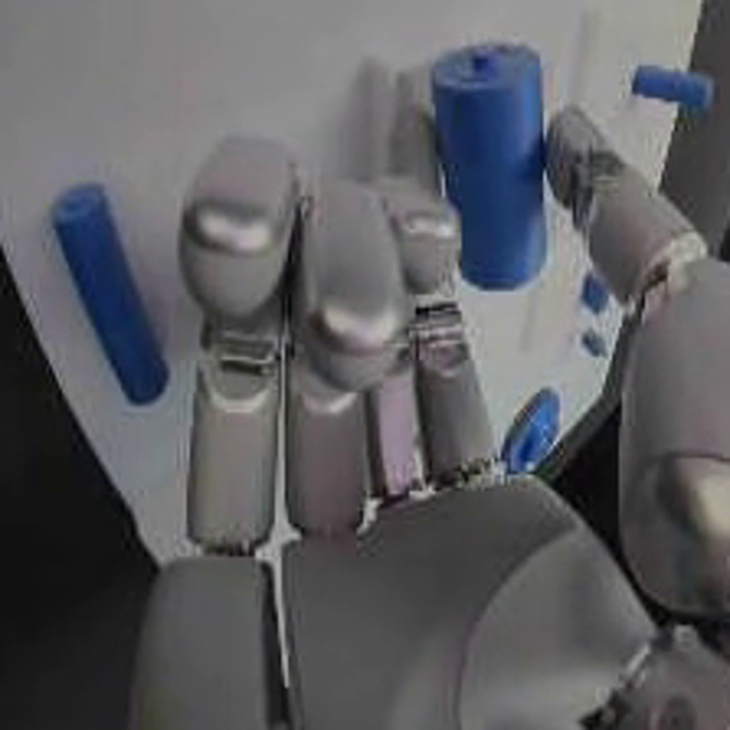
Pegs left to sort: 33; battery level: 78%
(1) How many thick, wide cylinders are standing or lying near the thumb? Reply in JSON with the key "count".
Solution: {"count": 1}
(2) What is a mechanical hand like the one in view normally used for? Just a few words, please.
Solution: Gripping and handling objects
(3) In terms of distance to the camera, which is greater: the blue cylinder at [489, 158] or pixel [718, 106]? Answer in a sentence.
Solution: That would be pixel [718, 106].
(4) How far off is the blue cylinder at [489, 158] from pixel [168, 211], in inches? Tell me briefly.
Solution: roughly 3.6 in
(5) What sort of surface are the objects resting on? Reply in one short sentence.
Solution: They are on a plain, pale white or grey surface.
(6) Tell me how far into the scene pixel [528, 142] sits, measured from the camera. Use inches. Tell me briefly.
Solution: Maybe 4.5 in.
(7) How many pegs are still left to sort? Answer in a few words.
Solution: 33 pegs
